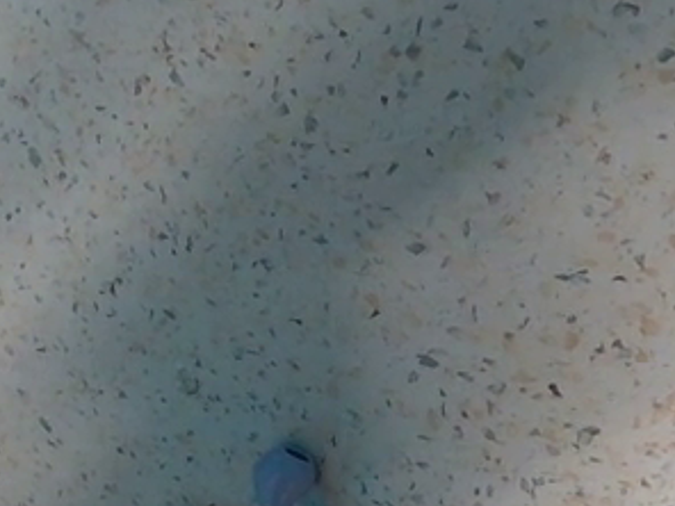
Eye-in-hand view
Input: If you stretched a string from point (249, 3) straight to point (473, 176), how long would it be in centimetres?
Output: 6.1
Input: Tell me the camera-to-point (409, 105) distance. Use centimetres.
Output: 18.4
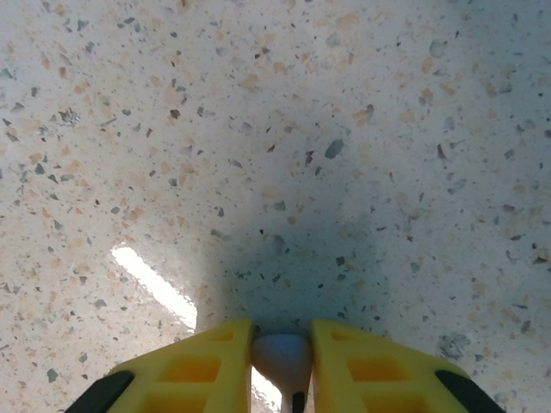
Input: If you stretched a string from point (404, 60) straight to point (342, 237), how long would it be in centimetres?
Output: 4.6
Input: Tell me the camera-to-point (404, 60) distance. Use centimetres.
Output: 8.1
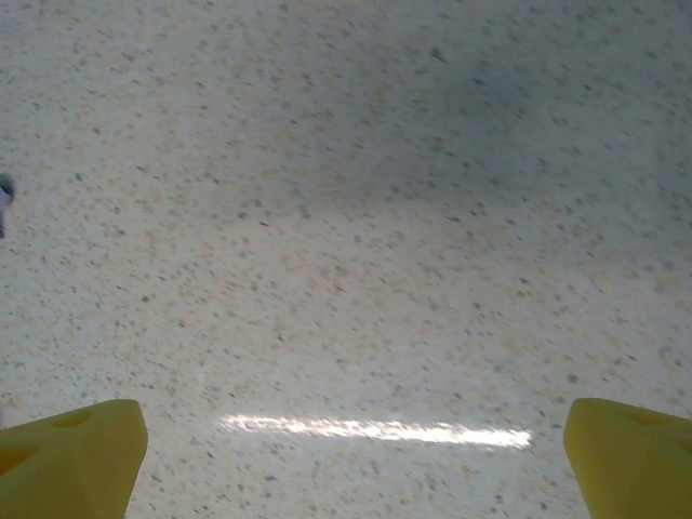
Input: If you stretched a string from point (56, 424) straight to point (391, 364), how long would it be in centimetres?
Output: 13.4
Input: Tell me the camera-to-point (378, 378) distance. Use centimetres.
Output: 19.1
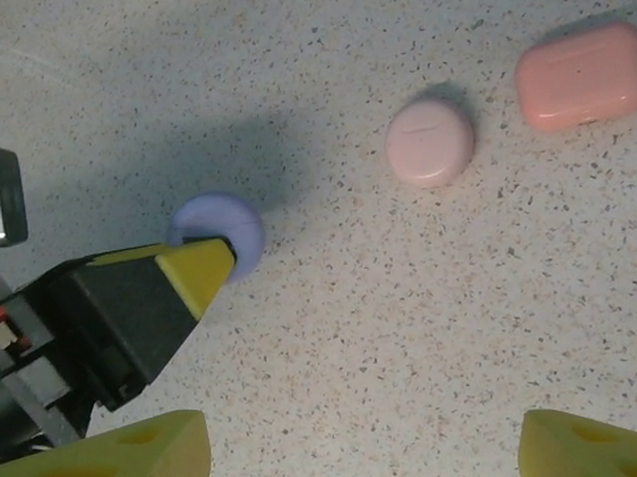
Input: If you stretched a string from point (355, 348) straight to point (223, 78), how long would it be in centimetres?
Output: 21.5
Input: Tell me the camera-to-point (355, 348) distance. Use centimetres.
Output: 30.9
